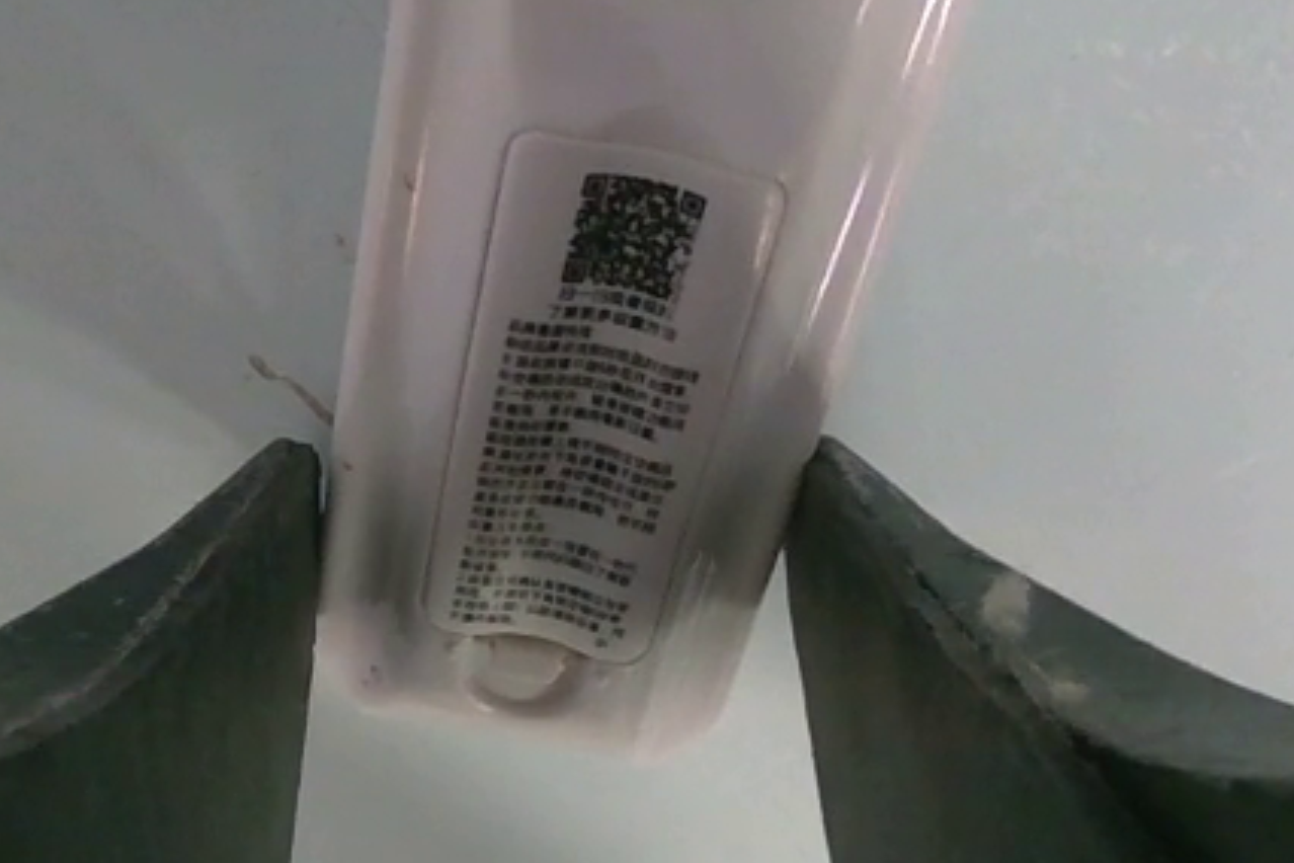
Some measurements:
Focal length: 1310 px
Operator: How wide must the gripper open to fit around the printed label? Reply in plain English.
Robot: Approximately 1.0 in.
